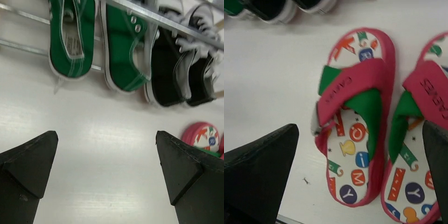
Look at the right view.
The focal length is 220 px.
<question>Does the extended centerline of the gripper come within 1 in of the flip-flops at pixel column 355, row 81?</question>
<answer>no</answer>
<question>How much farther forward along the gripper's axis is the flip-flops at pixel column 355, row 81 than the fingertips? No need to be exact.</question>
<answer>4 in</answer>
